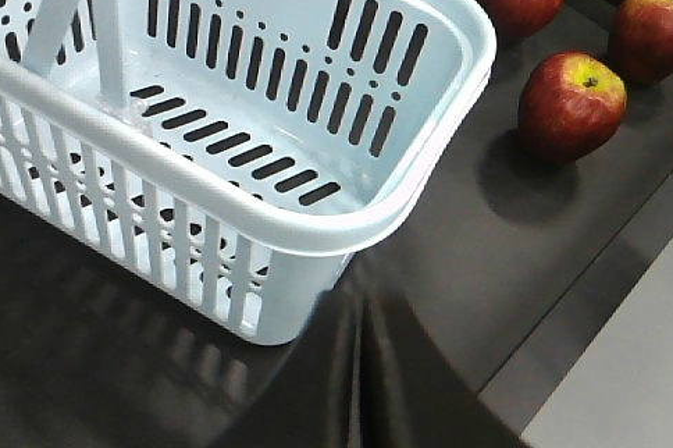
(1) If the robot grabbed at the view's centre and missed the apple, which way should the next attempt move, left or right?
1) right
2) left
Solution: 1
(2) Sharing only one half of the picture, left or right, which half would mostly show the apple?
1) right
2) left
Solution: 1
